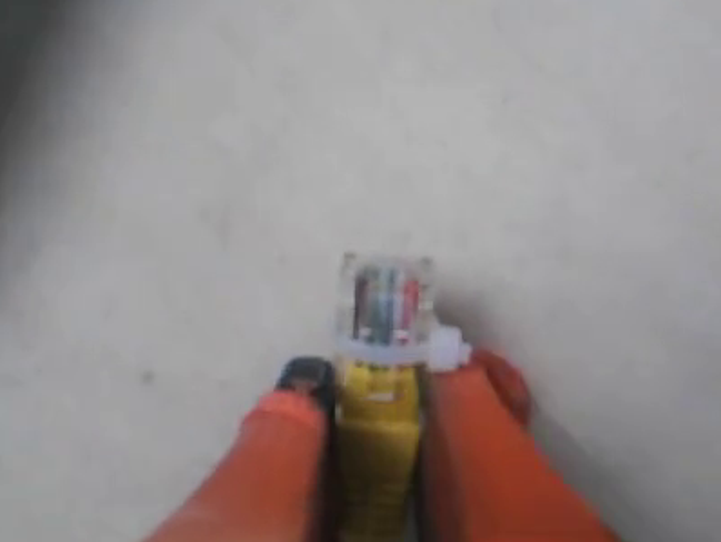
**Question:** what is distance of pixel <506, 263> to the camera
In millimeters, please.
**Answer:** About 121 mm.

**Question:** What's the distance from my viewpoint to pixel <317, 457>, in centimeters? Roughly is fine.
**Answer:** Depth: 9 cm.

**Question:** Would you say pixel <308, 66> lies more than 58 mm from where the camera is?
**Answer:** Yes.

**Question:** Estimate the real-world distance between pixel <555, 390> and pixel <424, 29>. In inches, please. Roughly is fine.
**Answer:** Estimated: 2 in.

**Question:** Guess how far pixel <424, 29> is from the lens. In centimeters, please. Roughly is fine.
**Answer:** It's about 11 cm away.

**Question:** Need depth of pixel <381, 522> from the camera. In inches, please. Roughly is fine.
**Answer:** 4 in or so.

